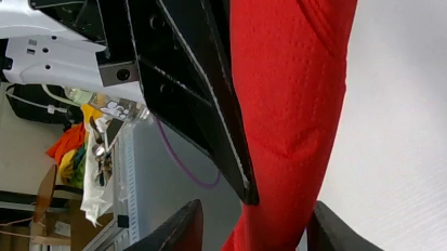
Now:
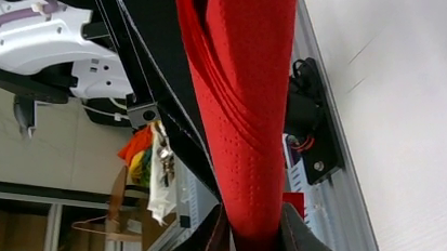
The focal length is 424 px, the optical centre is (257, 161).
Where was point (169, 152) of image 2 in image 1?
[106, 148]
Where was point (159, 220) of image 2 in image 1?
[93, 220]
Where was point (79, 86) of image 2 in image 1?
[13, 68]
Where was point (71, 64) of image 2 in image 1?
[6, 42]
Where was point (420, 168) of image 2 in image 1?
[370, 164]
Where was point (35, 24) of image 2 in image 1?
out of view
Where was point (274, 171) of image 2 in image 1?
moved
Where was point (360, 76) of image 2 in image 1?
hidden
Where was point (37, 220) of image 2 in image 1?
out of view
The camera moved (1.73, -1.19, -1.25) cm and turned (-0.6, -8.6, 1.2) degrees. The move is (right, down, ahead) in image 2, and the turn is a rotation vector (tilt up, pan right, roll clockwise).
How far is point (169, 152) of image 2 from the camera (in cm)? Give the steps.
In image 1: (106, 148)
Lens distortion: small
Without the rotation = (106, 148) rotated by (0.6, 8.6, -1.2) degrees = (174, 147)
Parallax in x = 174 − 169 = 5 px, too small to triangulate
Depth ≈ 130.4 cm
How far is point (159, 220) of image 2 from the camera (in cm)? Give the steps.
In image 1: (93, 220)
Lens distortion: small
Without the rotation = (93, 220) rotated by (0.6, 8.6, -1.2) degrees = (164, 216)
Parallax in x = 164 − 159 = 5 px, too small to triangulate
Depth ≈ 130.7 cm
